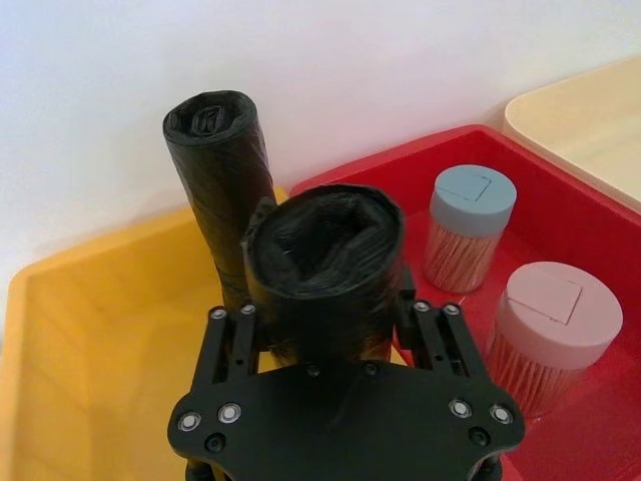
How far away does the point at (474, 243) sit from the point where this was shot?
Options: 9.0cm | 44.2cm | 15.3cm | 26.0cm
26.0cm
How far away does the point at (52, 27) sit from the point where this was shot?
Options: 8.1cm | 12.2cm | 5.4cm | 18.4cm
18.4cm
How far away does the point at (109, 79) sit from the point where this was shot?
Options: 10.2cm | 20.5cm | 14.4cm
20.5cm
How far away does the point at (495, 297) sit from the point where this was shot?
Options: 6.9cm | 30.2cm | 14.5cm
30.2cm
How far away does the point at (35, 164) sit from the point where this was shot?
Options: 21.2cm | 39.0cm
21.2cm
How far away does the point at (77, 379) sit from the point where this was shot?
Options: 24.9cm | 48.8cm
24.9cm
